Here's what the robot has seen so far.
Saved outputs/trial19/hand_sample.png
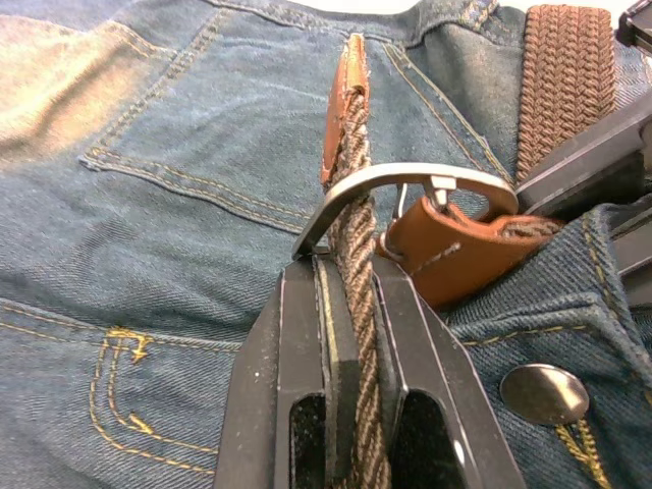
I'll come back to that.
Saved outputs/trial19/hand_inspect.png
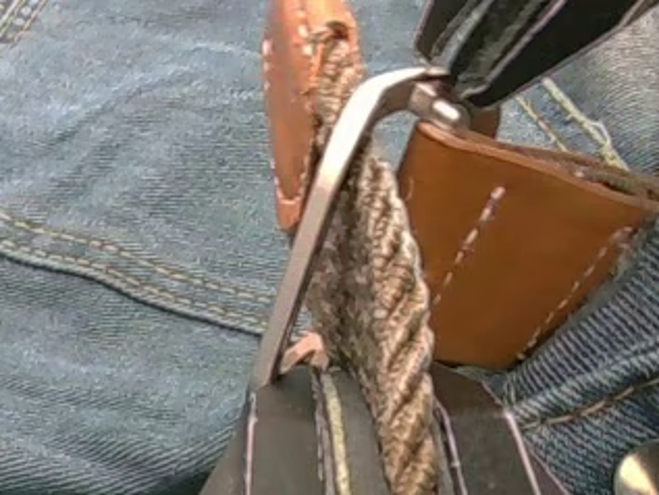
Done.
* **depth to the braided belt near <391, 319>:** 2.8 in
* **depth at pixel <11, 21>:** 10.6 in
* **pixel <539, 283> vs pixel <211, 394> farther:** pixel <211, 394>
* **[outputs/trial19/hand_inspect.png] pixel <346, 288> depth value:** 3.2 in
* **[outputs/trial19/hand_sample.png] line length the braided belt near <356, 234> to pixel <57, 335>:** 5.5 in
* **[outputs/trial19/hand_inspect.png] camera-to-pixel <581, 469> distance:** 3.9 in
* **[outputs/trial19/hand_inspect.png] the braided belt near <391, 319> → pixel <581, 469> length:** 1.7 in
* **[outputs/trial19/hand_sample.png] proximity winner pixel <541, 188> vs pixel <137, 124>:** pixel <541, 188>
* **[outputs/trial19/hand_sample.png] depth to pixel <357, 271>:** 2.8 in
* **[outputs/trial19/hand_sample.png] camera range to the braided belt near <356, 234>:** 2.9 in
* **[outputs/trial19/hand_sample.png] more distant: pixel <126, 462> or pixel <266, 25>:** pixel <266, 25>
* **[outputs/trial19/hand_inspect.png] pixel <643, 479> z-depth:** 3.8 in
